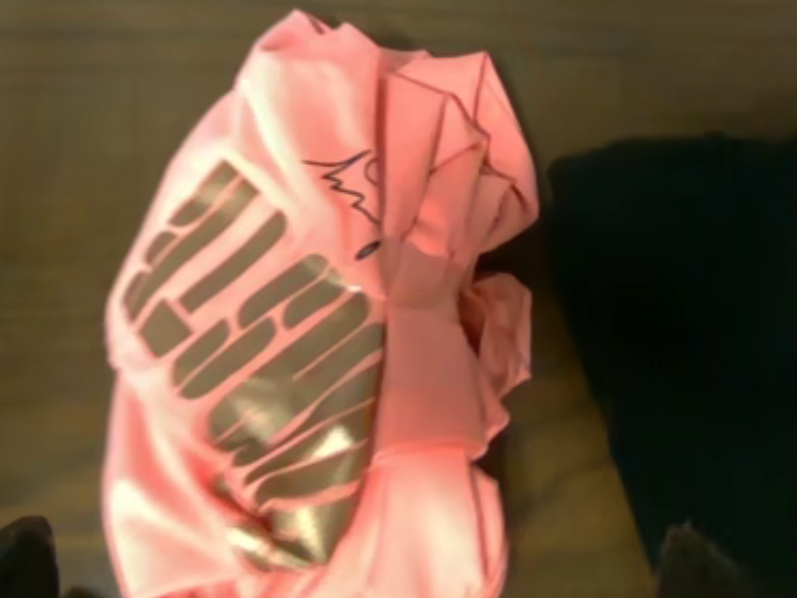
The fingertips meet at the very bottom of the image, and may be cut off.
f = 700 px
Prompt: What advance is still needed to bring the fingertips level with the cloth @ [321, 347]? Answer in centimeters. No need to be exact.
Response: 12

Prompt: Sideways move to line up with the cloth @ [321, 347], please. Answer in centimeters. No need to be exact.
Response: left: 1

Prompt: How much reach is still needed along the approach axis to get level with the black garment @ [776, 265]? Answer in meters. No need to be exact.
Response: 0.13

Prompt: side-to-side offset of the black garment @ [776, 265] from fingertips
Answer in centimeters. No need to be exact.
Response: right: 13

